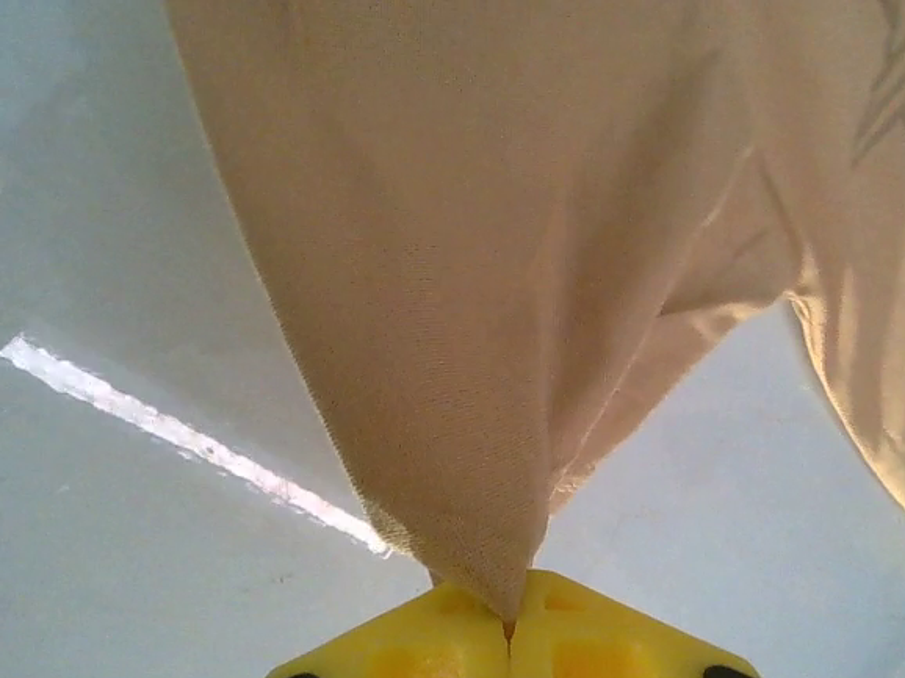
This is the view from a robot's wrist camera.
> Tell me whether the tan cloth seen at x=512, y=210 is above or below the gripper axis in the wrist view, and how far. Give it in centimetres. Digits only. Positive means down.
-4.7
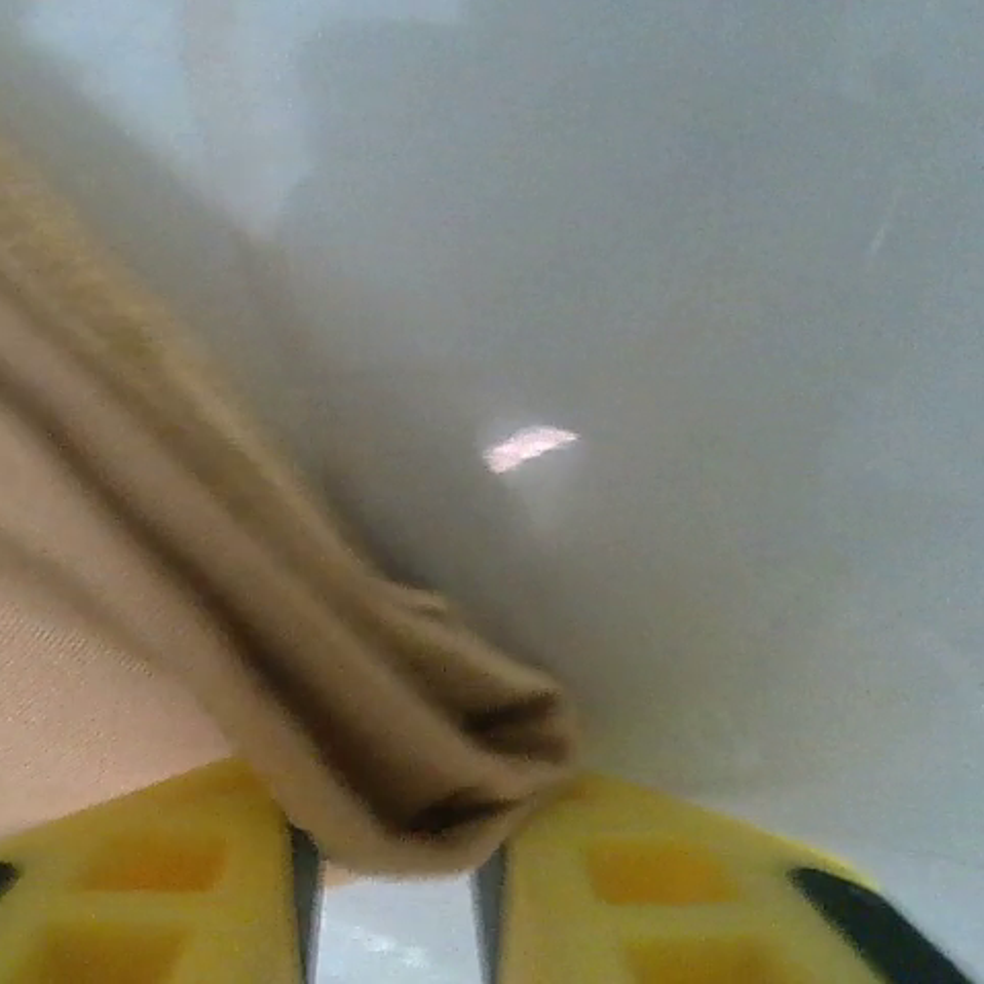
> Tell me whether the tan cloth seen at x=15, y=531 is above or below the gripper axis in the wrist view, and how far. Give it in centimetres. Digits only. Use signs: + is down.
-3.4
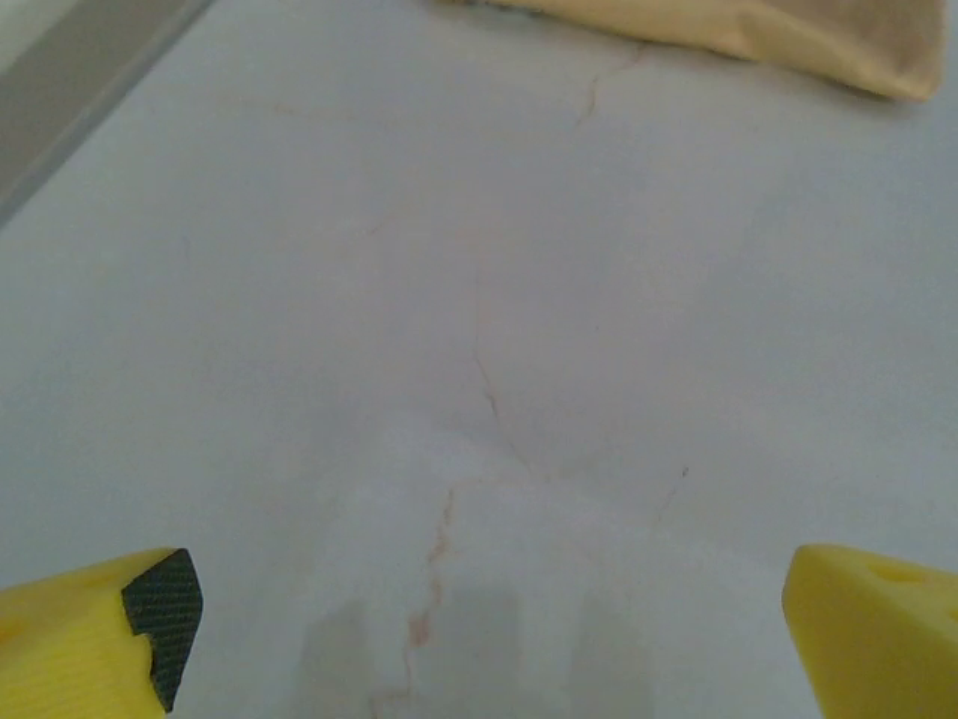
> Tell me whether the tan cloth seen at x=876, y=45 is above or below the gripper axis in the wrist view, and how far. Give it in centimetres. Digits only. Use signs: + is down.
-8.4
